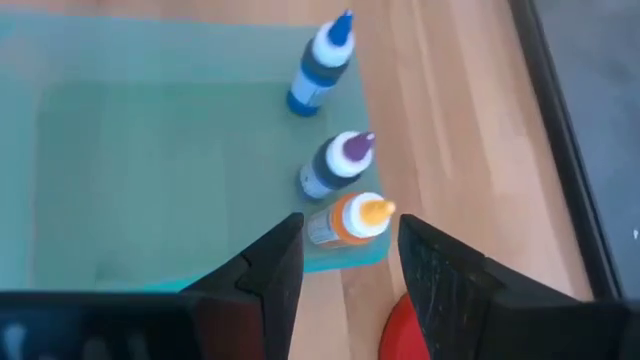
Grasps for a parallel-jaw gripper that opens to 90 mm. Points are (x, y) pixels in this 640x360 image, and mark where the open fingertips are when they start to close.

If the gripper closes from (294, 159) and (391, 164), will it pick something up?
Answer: Yes

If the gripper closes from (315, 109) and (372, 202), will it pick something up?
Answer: No

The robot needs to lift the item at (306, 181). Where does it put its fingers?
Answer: [[305, 156], [381, 154]]

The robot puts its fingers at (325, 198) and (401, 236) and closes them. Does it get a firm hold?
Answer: Yes

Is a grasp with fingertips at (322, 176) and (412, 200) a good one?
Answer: No

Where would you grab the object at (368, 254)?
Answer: [[316, 207], [408, 231]]

